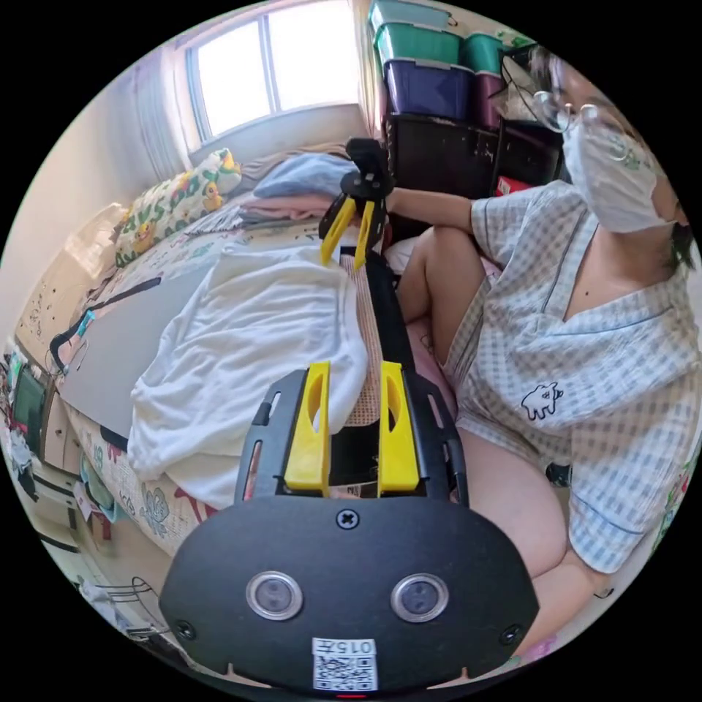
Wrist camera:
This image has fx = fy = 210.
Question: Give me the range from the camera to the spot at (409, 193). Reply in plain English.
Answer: I'd say 347 mm.

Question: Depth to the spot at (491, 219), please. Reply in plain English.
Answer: Roughly 320 mm.

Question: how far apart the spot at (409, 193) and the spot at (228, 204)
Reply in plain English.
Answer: Straight line: 1350 mm.

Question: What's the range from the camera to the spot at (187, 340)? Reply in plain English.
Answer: Its depth is about 332 mm.

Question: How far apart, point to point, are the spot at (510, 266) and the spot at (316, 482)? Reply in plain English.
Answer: I'd say 452 mm.

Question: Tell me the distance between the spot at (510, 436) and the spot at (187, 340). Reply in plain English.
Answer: About 634 mm.

